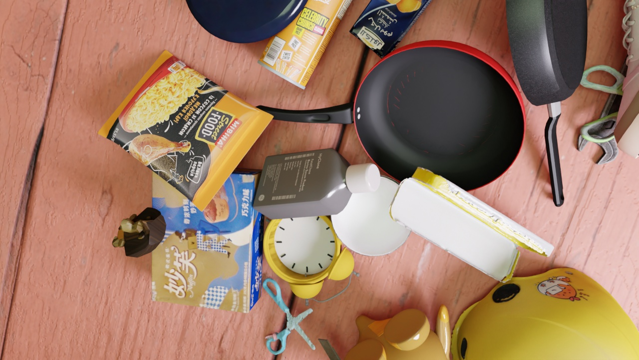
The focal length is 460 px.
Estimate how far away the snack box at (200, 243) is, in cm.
68.7
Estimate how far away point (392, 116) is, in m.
0.57
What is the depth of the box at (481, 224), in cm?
58.7
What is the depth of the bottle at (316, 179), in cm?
61.2
